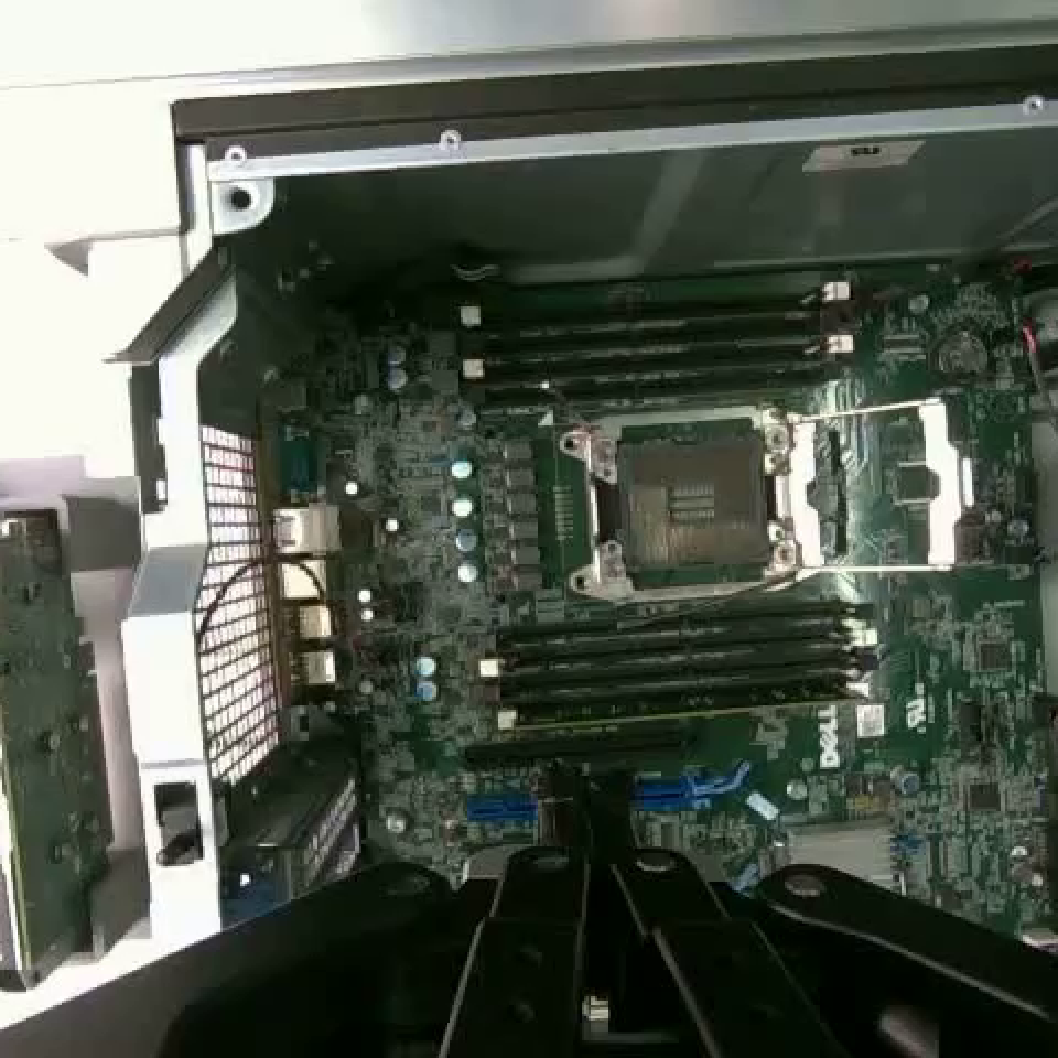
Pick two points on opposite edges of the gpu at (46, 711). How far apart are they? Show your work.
Real size ≈ 16.7 cm
Opposite edges: (42, 509), (53, 968)
Size in the image = √((53 - 42)² + (968 - 509)²) = 459 px
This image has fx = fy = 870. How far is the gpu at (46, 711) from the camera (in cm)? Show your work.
Distance = focal length × real size / size in the image = 870 × 16.7 / 459 = 31.7 cm
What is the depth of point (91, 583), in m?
0.366
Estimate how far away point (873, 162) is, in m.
0.247
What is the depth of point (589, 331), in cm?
35.0
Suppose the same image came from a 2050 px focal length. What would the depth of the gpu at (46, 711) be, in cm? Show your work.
Distance = focal length × real size / size in the image = 2050 × 16.7 / 459 = 74.6 cm
